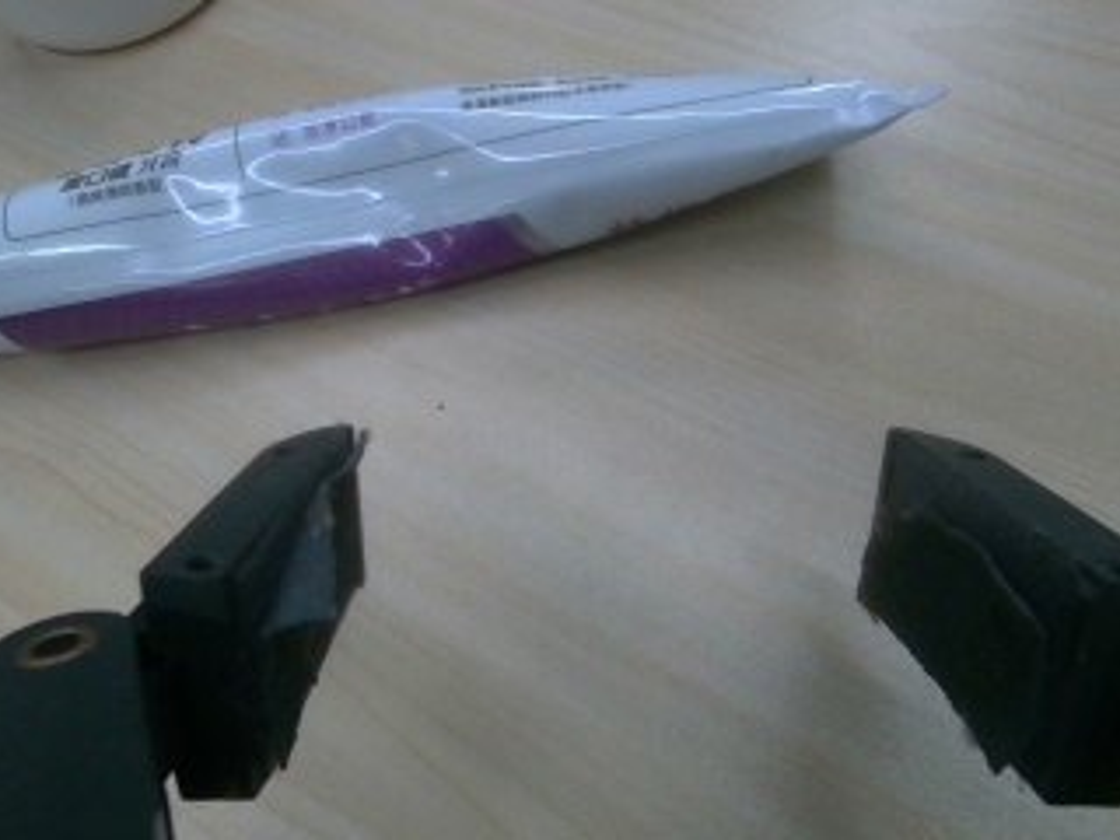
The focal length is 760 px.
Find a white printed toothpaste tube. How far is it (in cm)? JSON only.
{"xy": [351, 201], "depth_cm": 14.4}
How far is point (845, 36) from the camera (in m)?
0.179
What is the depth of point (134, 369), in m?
0.160
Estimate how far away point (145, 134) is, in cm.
19.3
